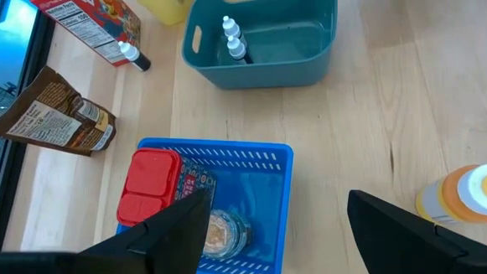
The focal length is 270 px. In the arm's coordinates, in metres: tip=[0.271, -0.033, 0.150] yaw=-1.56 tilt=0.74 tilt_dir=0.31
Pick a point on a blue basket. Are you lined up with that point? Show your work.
Blue basket: at (259, 180)
Spot straight below the gripper: (308, 231)
Error right in the picture ~ -0.046 m
Error up in the picture ~ 0.052 m
Picture right, in the arm's axes = (cos(yaw), sin(yaw)) = (cos(-1.56), sin(-1.56)) = (0.011, -1.000)
Picture up, in the arm's axes = (-sin(yaw), cos(yaw)) = (1.000, 0.011)
Move = error right * picture right + error up * picture up = -0.046 * (0.011, -1.000) + 0.052 * (1.000, 0.011) = (0.051, 0.047) m
New position = tip + move = (0.271, -0.033) + (0.051, 0.047) = (0.322, 0.014) m
Distance to move = sqrt(0.051**2 + 0.047**2) = 0.069 m
Lined up (within 0.02 m)? 0.069 >= 0.02, so no
